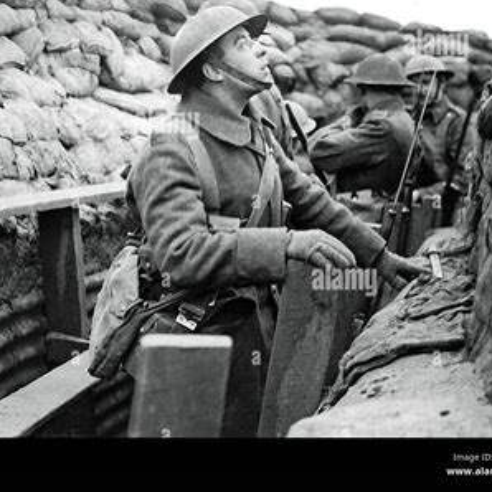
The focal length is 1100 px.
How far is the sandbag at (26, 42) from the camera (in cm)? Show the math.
Edges: (14, 34), (35, 62)
True size ≈ 24.1 cm
Apparent size = sqrt((35 - 14)^2 + (62 - 34)^2) = 35 px
Distance = focal length * true size / apparent size = 1100 * 24.1 / 35 = 757.4 cm
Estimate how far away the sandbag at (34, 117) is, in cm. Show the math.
Edges: (6, 118), (57, 118)
True size ≈ 32.8 cm
Apparent size = 57 - 6 = 51 px
Distance = focal length * true size / apparent size = 1100 * 32.8 / 51 = 707.5 cm
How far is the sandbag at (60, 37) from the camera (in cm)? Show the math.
Edges: (42, 35), (78, 35)
True size ≈ 27.2 cm
Apparent size = 78 - 42 = 36 px
Distance = focal length * true size / apparent size = 1100 * 27.2 / 36 = 831.1 cm
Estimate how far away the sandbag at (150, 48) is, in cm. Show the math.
Edges: (139, 37), (161, 60)
True size ≈ 27.3 cm
Apparent size = sqrt((161 - 139)^2 + (60 - 37)^2) = 32 px
Distance = focal length * true size / apparent size = 1100 * 27.3 / 32 = 938.4 cm
